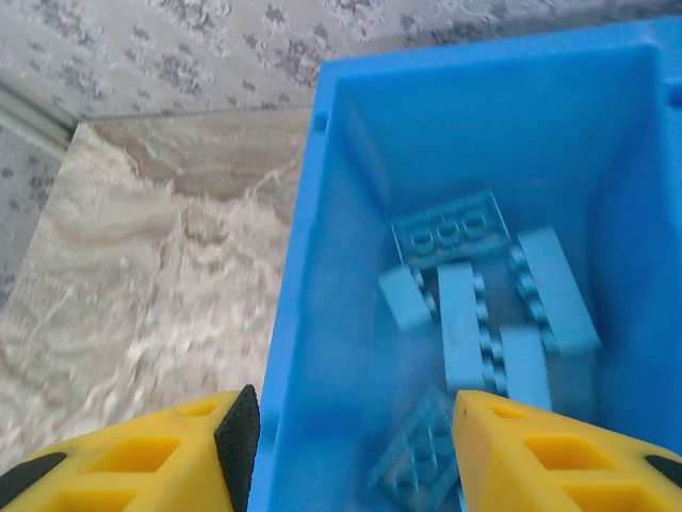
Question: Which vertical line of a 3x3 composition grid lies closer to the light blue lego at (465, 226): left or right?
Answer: right

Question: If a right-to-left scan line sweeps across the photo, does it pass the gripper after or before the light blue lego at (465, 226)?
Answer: after

